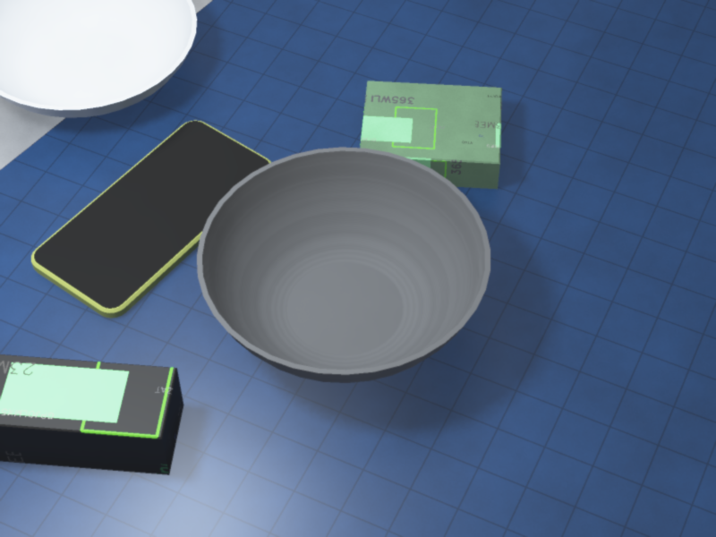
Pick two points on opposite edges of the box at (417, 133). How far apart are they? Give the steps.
Actual size ≈ 8.7 cm
Endpoints: (361, 131), (499, 138)
Size in the image = √((499 − 361)² + (138 − 131)²) = 138 px
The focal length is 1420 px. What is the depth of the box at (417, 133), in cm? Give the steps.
Depth = focal length × actual size ÷ size in the image = 1420 × 8.7 ÷ 138 = 89.5 cm
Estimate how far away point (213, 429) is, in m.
0.792
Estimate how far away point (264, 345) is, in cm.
80.6
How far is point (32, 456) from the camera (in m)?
0.772
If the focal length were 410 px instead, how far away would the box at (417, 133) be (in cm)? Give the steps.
Depth = focal length × actual size ÷ size in the image = 410 × 8.7 ÷ 138 = 25.8 cm
